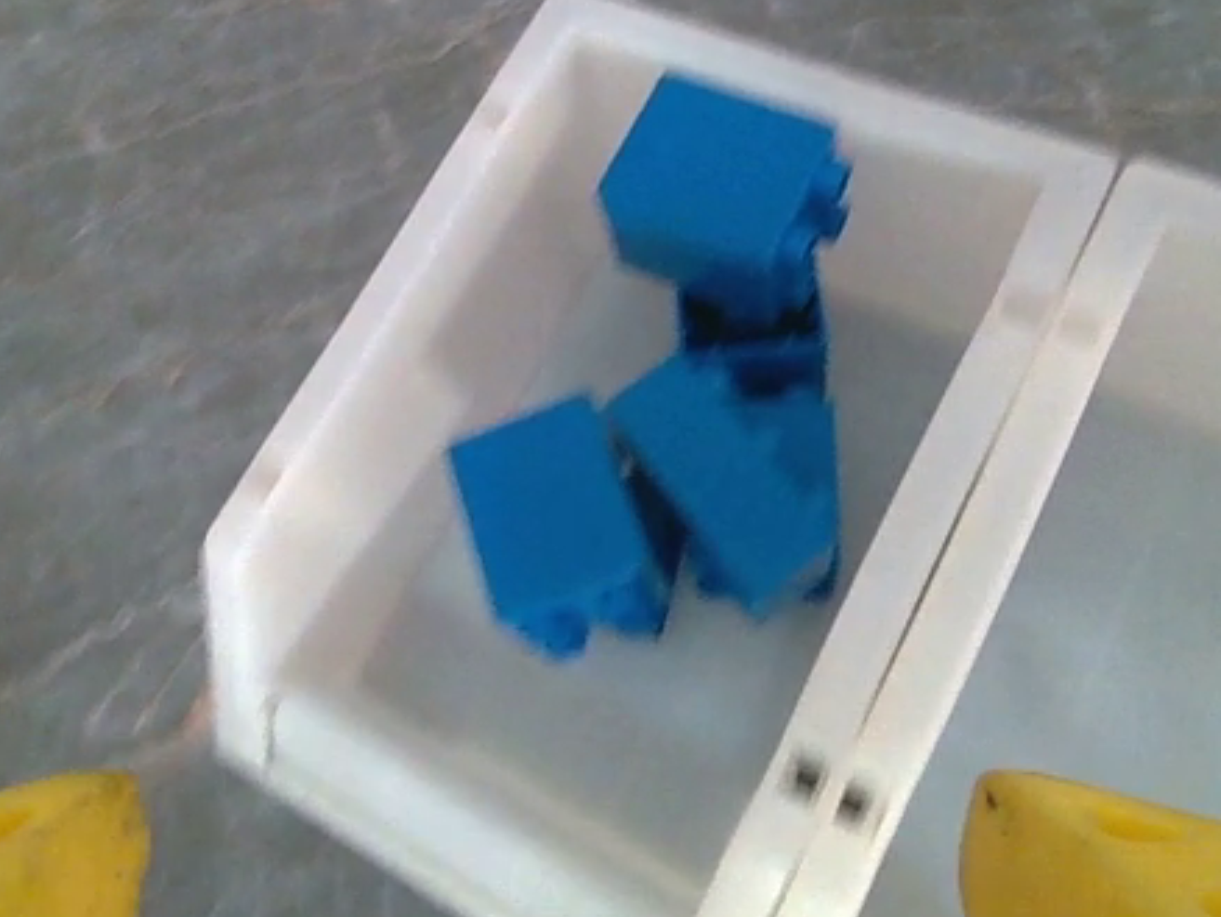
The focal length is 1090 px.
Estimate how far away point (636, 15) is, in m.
0.230
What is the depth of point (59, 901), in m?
0.078
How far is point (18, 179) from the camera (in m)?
0.357
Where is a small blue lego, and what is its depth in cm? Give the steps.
Position in the image: (779, 355)
Endpoints: (681, 344), (826, 344)
Size in pixels = 826 - 681 = 145 px
Real size ≈ 3.1 cm
Depth = focal length · real size / size in pixels = 1090 · 3.1 / 145 = 23.3 cm
